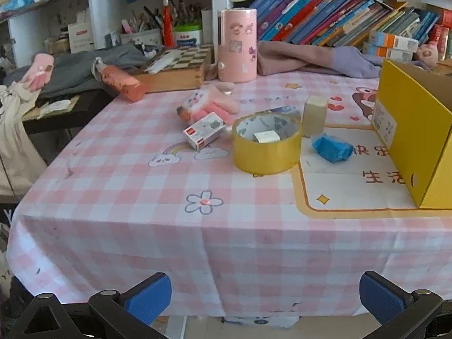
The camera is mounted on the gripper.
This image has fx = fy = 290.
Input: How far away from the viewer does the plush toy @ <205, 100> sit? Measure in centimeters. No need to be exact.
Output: Approx. 40 cm.
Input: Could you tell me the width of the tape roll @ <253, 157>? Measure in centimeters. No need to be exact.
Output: Approx. 8 cm.
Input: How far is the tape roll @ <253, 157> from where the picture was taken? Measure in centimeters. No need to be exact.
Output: Approx. 32 cm.
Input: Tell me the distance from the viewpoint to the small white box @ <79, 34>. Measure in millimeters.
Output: Approx. 688 mm.
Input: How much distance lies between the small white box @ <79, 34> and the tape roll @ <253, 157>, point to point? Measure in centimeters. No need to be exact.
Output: Approx. 86 cm.
